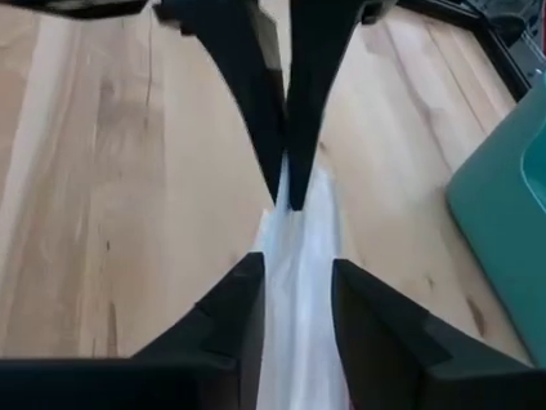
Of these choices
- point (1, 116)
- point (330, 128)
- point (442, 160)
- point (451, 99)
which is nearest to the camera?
point (1, 116)

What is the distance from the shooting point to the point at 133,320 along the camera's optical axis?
8.28 inches

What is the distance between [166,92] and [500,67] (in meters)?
0.48

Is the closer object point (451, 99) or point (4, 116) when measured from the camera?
point (4, 116)

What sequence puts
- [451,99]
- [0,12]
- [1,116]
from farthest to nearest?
1. [451,99]
2. [0,12]
3. [1,116]

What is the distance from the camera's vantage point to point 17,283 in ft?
0.65

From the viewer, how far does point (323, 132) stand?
350mm

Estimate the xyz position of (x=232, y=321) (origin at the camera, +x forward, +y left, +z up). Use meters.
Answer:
(0.069, 0.007, -0.019)

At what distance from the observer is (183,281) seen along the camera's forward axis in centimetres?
23.2

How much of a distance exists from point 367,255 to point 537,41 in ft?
10.07

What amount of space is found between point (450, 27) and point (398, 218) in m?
0.38

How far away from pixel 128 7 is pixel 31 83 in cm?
13.4

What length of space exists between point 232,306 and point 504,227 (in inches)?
11.39

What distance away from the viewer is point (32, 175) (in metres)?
0.23

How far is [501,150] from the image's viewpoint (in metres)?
0.31

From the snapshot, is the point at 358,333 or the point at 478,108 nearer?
the point at 358,333

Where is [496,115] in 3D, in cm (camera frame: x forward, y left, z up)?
(49.5, -26.3, 10.5)

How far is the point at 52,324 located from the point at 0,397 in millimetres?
184

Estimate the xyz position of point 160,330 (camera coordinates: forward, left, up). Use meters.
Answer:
(0.214, 0.058, -0.065)

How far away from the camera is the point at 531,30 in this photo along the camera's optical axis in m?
2.73

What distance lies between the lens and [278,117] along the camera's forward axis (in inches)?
5.48

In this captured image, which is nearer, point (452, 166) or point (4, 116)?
point (4, 116)

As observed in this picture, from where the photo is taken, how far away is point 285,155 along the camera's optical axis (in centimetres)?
14.4
